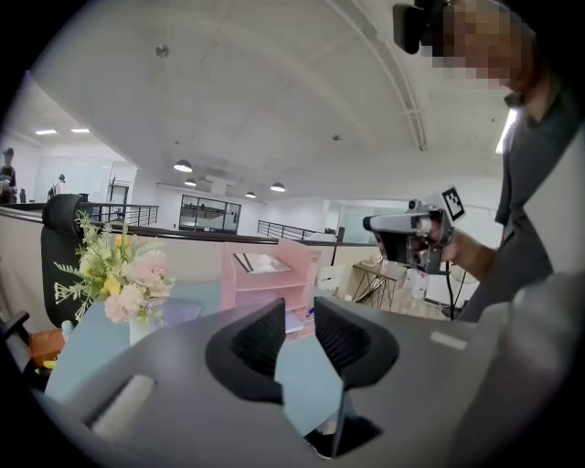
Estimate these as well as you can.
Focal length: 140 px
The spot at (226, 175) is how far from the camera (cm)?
559 centimetres
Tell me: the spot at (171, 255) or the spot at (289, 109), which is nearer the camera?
the spot at (171, 255)
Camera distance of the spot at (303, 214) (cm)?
552 centimetres
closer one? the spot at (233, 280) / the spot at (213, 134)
the spot at (233, 280)
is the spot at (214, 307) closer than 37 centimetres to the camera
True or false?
false
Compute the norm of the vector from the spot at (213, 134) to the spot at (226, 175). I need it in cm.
258 centimetres
